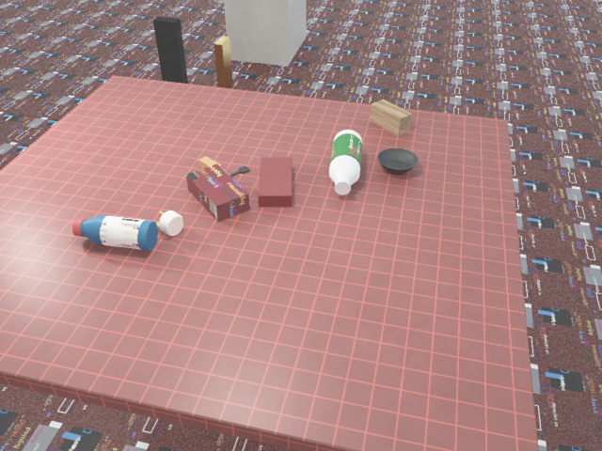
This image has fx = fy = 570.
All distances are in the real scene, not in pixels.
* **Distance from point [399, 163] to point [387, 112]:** 160 mm
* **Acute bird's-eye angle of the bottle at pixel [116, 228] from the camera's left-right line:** 10 degrees
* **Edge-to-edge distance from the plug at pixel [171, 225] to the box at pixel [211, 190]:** 58 mm
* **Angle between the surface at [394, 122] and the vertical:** 1 degree
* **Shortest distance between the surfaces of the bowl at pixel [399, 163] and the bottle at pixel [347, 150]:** 33 mm
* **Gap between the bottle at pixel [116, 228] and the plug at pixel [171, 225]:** 6 mm
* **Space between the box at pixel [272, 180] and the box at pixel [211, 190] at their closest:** 16 mm
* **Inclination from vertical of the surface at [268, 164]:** 90 degrees
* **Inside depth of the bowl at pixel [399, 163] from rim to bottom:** 20 mm
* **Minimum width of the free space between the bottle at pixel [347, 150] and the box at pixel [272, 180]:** 72 mm
